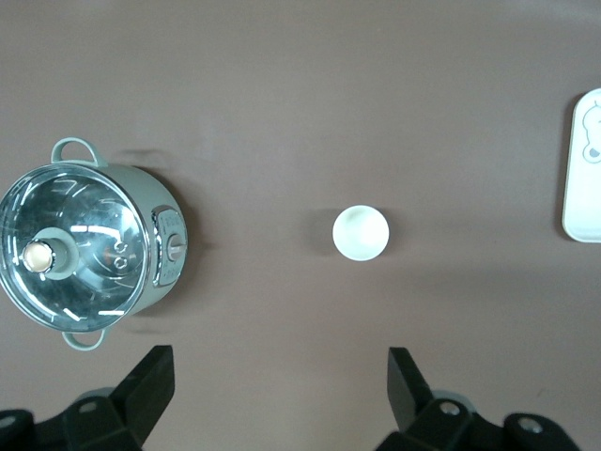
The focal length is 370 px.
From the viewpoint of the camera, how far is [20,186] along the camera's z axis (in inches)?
19.46

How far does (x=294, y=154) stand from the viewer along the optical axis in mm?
589

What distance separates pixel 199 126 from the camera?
1.977 feet

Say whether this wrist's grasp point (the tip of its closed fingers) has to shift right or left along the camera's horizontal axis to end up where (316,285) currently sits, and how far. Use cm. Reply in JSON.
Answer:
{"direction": "right", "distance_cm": 3.3}

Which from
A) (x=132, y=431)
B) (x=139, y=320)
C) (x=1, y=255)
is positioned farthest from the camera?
(x=139, y=320)

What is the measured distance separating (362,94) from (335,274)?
29.0 cm

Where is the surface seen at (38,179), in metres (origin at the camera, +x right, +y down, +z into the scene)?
(-0.365, -0.068, 0.498)

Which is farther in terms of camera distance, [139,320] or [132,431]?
[139,320]

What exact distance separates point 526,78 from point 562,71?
0.160 ft

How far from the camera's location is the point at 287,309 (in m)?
0.62

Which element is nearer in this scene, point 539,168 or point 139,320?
point 539,168

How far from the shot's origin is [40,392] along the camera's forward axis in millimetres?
700

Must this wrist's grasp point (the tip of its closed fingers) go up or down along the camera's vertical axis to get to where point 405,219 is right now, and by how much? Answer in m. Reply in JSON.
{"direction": "up", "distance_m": 0.078}

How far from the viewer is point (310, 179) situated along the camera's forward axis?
0.59m

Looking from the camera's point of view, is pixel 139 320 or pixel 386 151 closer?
pixel 386 151

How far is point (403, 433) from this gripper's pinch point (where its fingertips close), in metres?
0.09

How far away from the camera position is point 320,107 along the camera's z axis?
57.6cm

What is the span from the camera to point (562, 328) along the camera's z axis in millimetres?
568

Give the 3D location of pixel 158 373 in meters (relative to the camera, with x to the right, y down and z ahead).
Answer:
(-0.054, 0.054, 0.135)

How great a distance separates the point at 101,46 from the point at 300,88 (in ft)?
1.14

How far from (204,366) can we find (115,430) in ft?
2.00

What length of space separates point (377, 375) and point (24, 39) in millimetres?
832

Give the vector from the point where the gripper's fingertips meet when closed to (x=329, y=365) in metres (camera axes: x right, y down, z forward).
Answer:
(0.054, 0.171, 0.458)

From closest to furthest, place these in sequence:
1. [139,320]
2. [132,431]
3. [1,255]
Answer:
[132,431] → [1,255] → [139,320]

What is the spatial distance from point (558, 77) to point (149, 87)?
25.02 inches

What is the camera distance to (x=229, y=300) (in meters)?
0.63

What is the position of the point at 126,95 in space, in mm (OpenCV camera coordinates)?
(-300, -227, 612)
